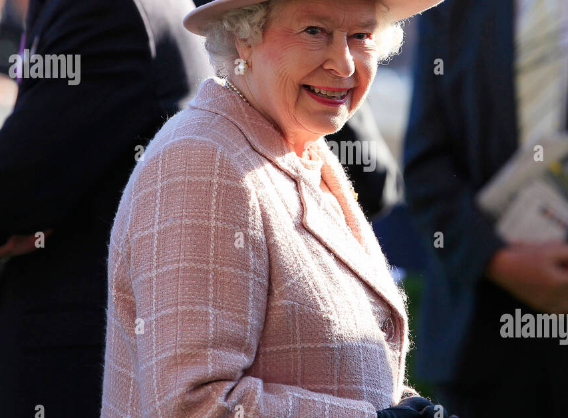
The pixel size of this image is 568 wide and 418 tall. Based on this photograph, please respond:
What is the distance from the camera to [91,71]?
300 centimetres

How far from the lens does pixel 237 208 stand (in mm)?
2095

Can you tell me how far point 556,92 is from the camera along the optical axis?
424 centimetres

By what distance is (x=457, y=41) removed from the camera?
4.39 metres

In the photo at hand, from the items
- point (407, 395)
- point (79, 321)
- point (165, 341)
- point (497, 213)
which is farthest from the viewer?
point (497, 213)

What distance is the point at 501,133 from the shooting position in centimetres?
426

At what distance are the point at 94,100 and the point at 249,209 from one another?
1006 mm

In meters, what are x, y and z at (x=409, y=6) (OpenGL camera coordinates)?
(0.27, 0.44, -2.46)

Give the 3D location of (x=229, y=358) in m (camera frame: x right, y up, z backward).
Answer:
(-0.10, -0.26, -2.03)

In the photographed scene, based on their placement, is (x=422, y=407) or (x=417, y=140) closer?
(x=422, y=407)

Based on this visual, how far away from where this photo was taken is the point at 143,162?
216 centimetres

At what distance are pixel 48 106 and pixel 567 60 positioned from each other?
2.11 m

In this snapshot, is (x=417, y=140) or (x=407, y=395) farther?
(x=417, y=140)

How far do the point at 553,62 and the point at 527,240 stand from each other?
2.25ft

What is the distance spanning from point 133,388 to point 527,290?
2.21 metres

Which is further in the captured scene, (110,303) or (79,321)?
(79,321)

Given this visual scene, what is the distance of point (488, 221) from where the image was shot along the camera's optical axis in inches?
165

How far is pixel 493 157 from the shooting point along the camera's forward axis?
4272 millimetres

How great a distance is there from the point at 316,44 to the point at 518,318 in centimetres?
217

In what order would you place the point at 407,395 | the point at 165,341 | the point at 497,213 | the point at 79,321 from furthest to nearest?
the point at 497,213, the point at 79,321, the point at 407,395, the point at 165,341

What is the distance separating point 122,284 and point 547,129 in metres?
2.44

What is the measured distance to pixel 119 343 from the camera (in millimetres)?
2231

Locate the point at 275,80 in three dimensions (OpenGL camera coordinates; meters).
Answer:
(-0.02, 0.26, -2.29)
